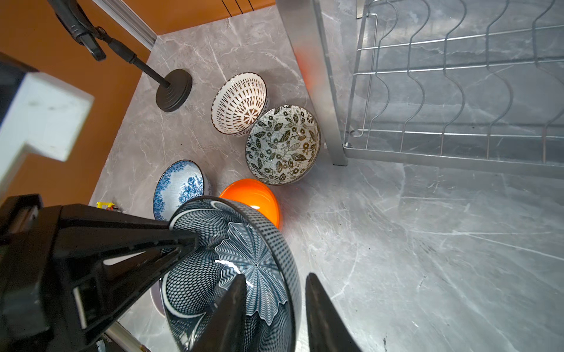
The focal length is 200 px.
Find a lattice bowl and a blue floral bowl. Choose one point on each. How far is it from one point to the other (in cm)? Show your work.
Lattice bowl: pixel (239, 103), depth ≈ 38.8 cm
Blue floral bowl: pixel (180, 186), depth ≈ 39.0 cm
Difference in the image plane ≈ 19.1 cm
Depth difference = 39.0 - 38.8 = 0.2 cm
Distance = sqrt(difference in the image plane^2 + depth difference^2) = sqrt(19.1^2 + 0.2^2) = 19.1 cm
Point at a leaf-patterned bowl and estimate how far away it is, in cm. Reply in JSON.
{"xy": [283, 144], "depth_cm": 33.3}
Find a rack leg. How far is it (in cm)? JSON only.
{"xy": [323, 91], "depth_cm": 15.7}
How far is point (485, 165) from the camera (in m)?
0.218
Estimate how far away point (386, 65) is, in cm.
31.2
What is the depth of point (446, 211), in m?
0.235
